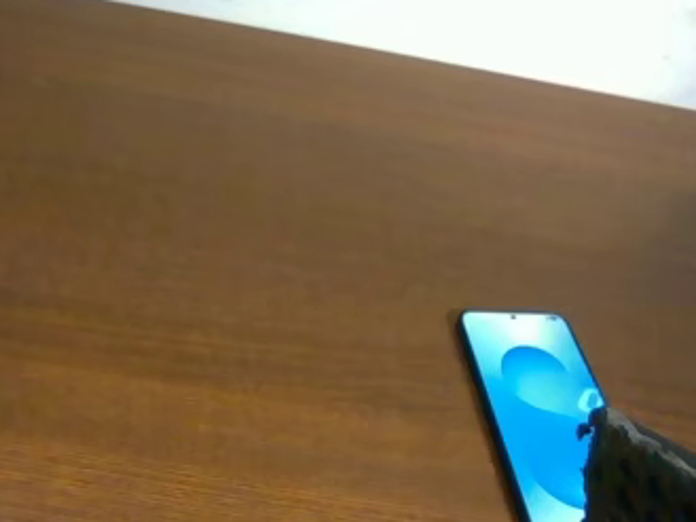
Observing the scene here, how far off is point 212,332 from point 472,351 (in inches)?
6.25

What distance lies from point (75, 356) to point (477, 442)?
0.226 m

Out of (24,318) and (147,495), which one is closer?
(147,495)

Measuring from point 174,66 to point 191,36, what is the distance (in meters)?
0.056

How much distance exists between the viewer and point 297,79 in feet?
2.007

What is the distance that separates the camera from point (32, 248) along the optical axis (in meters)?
0.406

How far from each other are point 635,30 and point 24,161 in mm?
574

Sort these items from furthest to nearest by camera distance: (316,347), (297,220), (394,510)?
1. (297,220)
2. (316,347)
3. (394,510)

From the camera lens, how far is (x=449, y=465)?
0.381 m

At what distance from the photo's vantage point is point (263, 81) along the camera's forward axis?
596 mm

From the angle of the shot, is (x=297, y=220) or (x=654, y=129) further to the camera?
(x=654, y=129)

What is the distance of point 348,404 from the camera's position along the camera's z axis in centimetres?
39.0

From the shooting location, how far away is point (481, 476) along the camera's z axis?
38.2cm

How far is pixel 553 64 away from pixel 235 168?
37.3 centimetres

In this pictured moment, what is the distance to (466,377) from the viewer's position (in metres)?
0.426

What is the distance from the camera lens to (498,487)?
38.0 centimetres

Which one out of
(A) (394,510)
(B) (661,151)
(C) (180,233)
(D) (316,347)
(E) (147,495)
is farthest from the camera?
(B) (661,151)

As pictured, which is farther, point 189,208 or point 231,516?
point 189,208

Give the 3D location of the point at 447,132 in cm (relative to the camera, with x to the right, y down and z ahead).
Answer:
(8.5, -11.3, 60.9)

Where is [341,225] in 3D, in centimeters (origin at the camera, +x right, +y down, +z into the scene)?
(-0.6, -2.6, 49.1)

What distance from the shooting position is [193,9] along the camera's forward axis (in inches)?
25.31

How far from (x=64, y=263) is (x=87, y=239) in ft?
0.077

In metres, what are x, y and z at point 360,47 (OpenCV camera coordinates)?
(0.011, -0.214, 0.681)
